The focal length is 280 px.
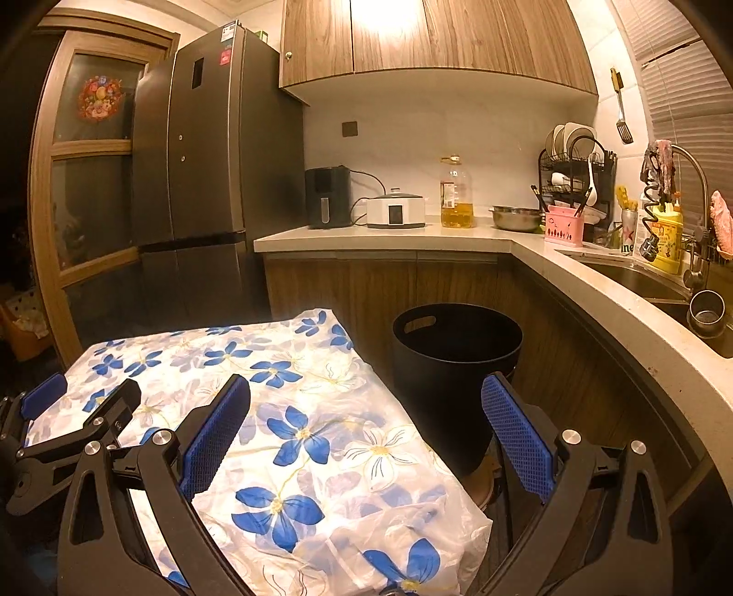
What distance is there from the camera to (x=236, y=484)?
0.825ft

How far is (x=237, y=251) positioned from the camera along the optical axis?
3.193ft

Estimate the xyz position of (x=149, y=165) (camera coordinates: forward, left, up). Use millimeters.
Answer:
(919, 998, 624)

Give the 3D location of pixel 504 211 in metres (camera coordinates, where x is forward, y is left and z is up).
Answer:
(1.143, -0.643, 0.407)

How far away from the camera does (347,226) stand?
1332mm

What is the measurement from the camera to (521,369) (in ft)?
2.459

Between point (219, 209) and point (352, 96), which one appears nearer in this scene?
point (219, 209)

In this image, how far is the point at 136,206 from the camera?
3.324 ft

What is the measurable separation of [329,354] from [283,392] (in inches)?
5.96

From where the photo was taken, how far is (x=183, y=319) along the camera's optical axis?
1.154 metres

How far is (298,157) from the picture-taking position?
138.3cm

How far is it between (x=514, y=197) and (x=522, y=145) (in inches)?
11.95

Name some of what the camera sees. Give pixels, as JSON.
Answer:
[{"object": "sink", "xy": [641, 275]}, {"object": "can", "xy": [628, 238]}]

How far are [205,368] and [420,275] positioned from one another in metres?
0.756

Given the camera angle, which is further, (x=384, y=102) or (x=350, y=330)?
(x=384, y=102)

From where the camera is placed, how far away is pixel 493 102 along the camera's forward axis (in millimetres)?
1122

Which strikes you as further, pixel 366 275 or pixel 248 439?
pixel 366 275

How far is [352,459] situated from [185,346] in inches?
18.11
